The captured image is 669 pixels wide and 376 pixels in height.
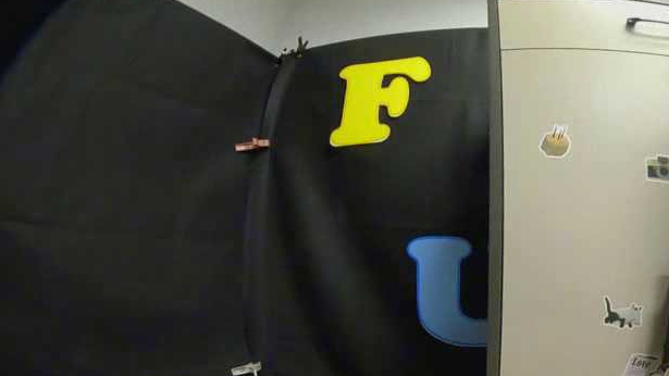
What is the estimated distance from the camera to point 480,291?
752 millimetres

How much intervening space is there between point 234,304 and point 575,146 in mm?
877

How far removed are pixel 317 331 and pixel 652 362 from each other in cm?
84.2

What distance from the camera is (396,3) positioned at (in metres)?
1.140

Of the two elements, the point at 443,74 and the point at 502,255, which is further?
the point at 443,74

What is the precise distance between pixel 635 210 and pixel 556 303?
0.167 metres

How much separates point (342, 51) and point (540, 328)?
1063 millimetres

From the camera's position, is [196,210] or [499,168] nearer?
[499,168]

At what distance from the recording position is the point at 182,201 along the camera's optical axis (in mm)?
808

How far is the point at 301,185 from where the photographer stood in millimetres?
994

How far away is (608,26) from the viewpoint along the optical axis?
0.363 m

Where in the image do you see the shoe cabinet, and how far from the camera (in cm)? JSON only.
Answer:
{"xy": [589, 300], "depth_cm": 31.1}

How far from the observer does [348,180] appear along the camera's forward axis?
95.7 centimetres

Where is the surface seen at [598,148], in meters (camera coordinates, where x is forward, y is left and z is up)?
(0.341, -0.308, 0.073)

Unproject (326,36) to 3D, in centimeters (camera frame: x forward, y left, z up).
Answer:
(118.8, 8.7, 62.5)

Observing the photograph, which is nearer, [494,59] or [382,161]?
[494,59]

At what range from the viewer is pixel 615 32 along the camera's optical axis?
1.167 ft

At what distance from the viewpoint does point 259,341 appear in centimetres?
91.1
